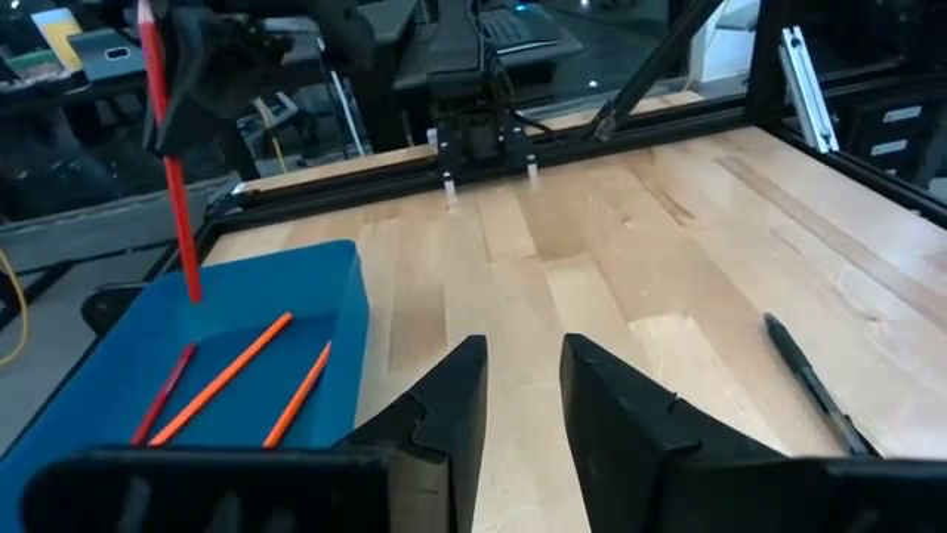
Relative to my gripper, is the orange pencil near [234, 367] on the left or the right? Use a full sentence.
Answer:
The lateral correction needed for the orange pencil near [234, 367] is to the left.
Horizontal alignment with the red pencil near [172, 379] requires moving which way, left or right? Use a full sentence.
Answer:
From the hand's current position, the red pencil near [172, 379] is to the left.
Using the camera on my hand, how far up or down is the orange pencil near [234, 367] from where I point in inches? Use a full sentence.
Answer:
In the gripper frame, the vertical correction needed to align with the orange pencil near [234, 367] is 5.9 inches down.
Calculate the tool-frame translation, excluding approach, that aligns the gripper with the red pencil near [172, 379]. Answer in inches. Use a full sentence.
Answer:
To center the red pencil near [172, 379] on the tool axis, the gripper moves 10.3 inches left and 6.4 inches down.
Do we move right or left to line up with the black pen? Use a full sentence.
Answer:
To reach the black pen, the hand has to go right.
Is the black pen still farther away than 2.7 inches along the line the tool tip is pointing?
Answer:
Yes.
